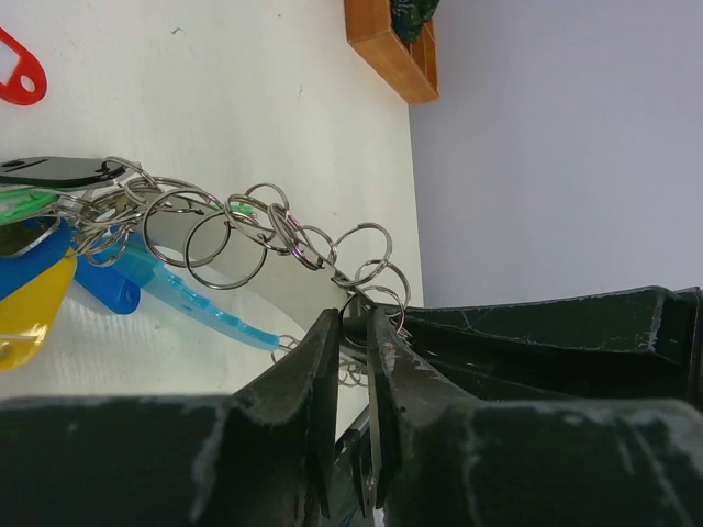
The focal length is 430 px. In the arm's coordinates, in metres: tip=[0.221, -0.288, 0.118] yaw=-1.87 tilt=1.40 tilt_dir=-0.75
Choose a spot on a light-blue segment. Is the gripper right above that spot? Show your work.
Light-blue segment: at (181, 294)
Going straight down, the gripper lands at: (351, 317)
Error right in the image ≈ 0.010 m (measured parallel to the ground, though from here the point appears left of the landing spot)
Error up in the image ≈ 0.015 m
Image right, in the arm's axes = (cos(yaw), sin(yaw)) = (cos(-1.87), sin(-1.87)) = (-0.295, -0.956)
Image up, in the arm's axes = (-sin(yaw), cos(yaw)) = (0.956, -0.295)
Move = error right · image right + error up · image up = 0.010 · (-0.295, -0.956) + 0.015 · (0.956, -0.295) = (0.011, -0.014) m
New position = tip + move = (0.221, -0.288) + (0.011, -0.014) = (0.232, -0.302) m
Distance to move = √(0.011² + (-0.014)²) = 0.018 m
Lined up (within 0.02 m)? 0.018 < 0.02, so yes
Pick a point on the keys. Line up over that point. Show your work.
Keys: at (65, 209)
Going straight down, the gripper lands at: (351, 317)
Error right in the image ≈ -0.057 m
Error up in the image ≈ 0.032 m
Image right, in the arm's axes = (cos(yaw), sin(yaw)) = (cos(-1.87), sin(-1.87)) = (-0.295, -0.956)
Image up, in the arm's axes = (-sin(yaw), cos(yaw)) = (0.956, -0.295)
Move = error right · image right + error up · image up = -0.057 · (-0.295, -0.956) + 0.032 · (0.956, -0.295) = (0.047, 0.045) m
New position = tip + move = (0.221, -0.288) + (0.047, 0.045) = (0.268, -0.243) m
Distance to move = √(0.047² + 0.045²) = 0.065 m
Lined up before the move (within 0.02 m)? 0.065 ≥ 0.02, so no
